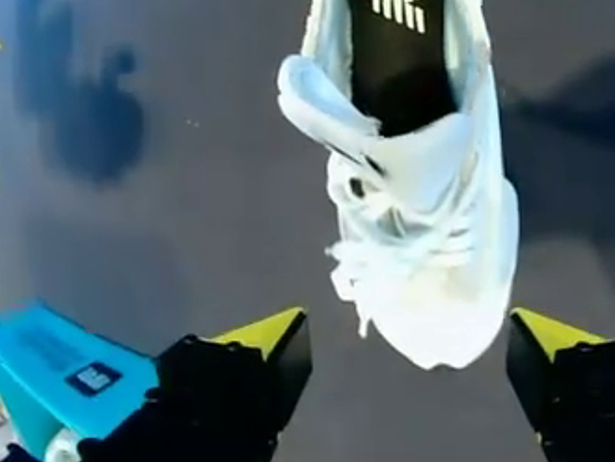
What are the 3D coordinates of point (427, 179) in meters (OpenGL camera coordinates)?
(0.048, 0.020, -0.153)

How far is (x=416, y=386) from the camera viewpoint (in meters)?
0.287

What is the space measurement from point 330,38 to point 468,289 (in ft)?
0.484

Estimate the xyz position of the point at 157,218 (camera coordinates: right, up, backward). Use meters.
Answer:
(-0.143, 0.006, -0.355)

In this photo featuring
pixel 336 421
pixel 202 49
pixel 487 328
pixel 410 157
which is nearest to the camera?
pixel 410 157

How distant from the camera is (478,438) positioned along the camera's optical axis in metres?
0.278

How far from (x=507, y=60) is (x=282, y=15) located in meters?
0.167

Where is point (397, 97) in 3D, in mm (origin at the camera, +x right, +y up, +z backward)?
(51, 78, -216)

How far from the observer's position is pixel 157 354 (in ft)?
1.329

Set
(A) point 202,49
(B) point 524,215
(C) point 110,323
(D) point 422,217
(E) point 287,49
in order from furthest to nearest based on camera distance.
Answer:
(C) point 110,323
(A) point 202,49
(E) point 287,49
(B) point 524,215
(D) point 422,217

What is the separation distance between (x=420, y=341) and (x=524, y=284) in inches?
3.43

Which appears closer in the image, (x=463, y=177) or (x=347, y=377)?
(x=463, y=177)

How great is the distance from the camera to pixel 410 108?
21.6 cm

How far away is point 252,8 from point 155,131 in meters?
0.140

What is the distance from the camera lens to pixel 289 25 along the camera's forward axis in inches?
10.34

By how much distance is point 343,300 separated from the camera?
293 mm

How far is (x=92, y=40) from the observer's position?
1.180 ft

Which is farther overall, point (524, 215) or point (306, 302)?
point (306, 302)

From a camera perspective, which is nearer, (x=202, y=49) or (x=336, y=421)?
(x=202, y=49)

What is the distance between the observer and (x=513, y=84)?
8.28 inches

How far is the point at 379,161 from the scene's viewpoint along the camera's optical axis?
149 millimetres

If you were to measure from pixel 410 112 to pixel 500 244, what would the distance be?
0.093 m

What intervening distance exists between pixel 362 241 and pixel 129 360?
13.89 inches
